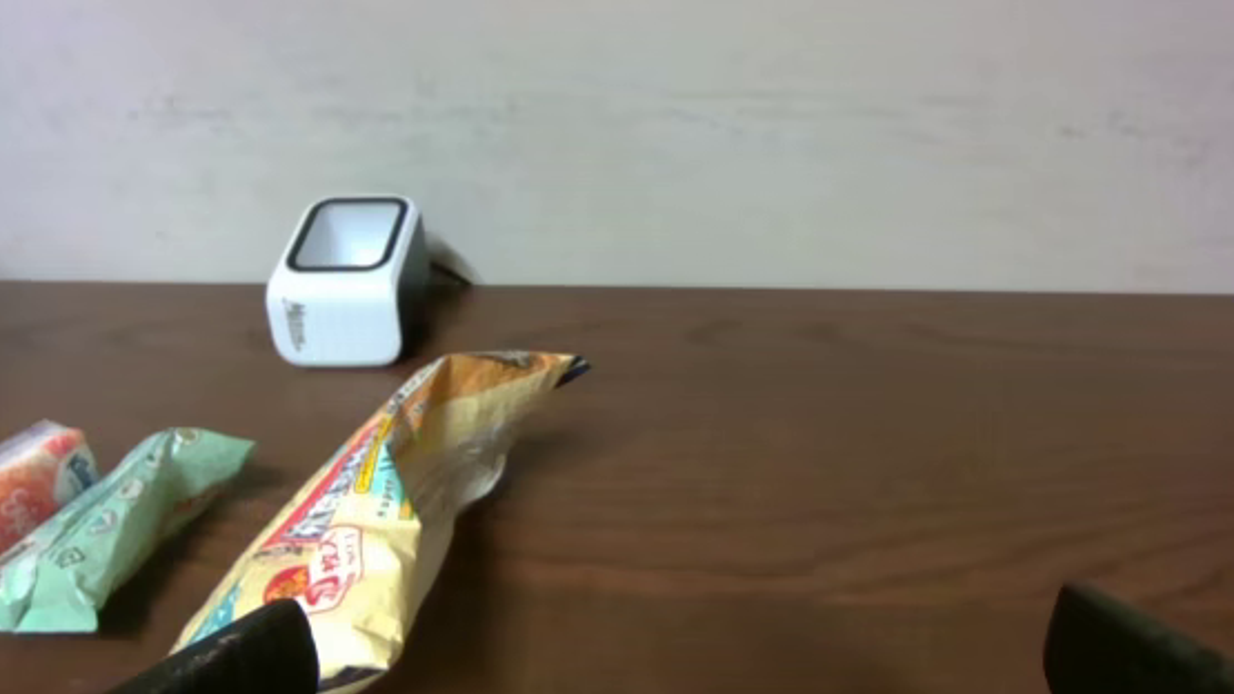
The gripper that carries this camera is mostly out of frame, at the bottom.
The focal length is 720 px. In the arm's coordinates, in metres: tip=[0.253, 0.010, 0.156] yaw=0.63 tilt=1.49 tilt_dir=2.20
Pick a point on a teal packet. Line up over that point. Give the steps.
Teal packet: at (41, 590)
Spot straight below the gripper: below the picture
Error right in the picture ≈ -0.254 m
Error up in the picture ≈ 0.144 m
Picture right, in the arm's axes = (cos(yaw), sin(yaw)) = (cos(0.63), sin(0.63)) = (0.808, 0.589)
Picture up, in the arm's axes = (-sin(yaw), cos(yaw)) = (-0.589, 0.808)
Move = error right × picture right + error up × picture up = -0.254 × (0.808, 0.589) + 0.144 × (-0.589, 0.808) = (-0.290, -0.033) m
Goal = tip + move = (0.253, 0.010) + (-0.290, -0.033) = (-0.037, -0.023) m
Distance to move = √((-0.290)² + (-0.033)²) = 0.292 m
Lined up already (within 0.02 m)? 0.292 ≥ 0.02, so no
